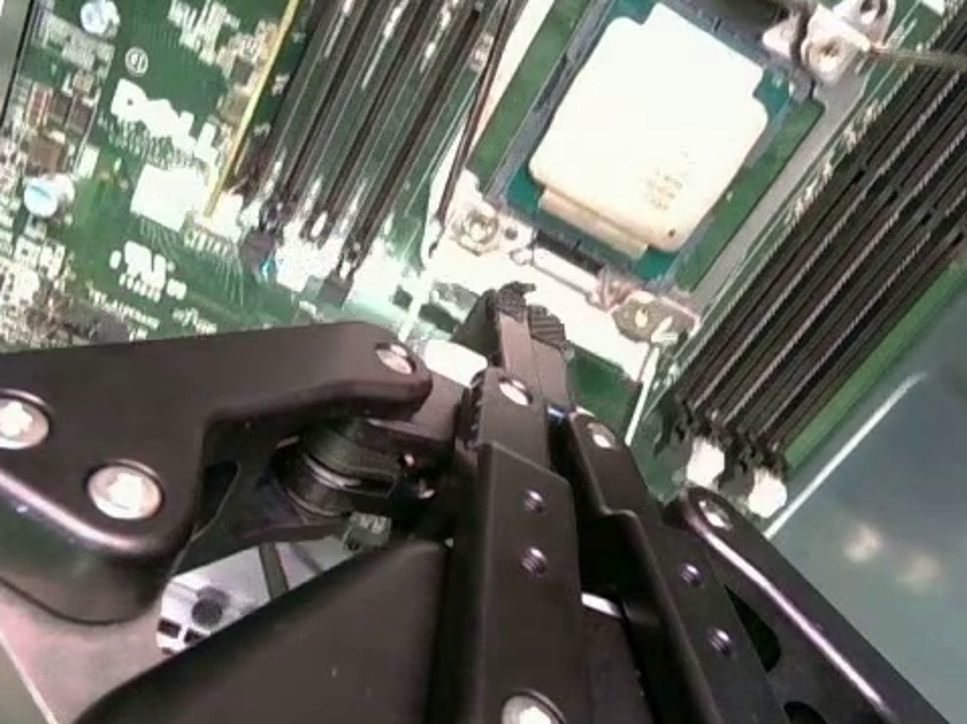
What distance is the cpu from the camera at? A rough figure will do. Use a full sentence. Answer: The distance from the camera to the cpu is 180 millimetres.
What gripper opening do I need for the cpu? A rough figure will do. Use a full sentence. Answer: In reality, the cpu is 42 millimetres wide.
